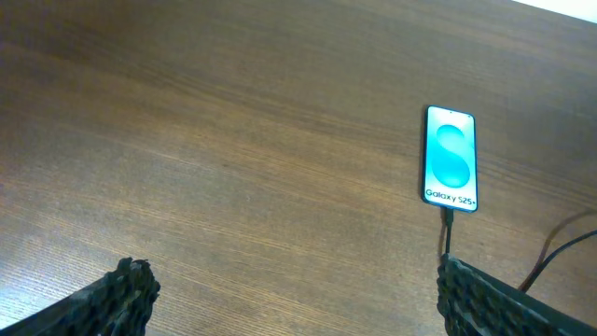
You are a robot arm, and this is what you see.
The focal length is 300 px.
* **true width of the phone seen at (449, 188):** 3 inches
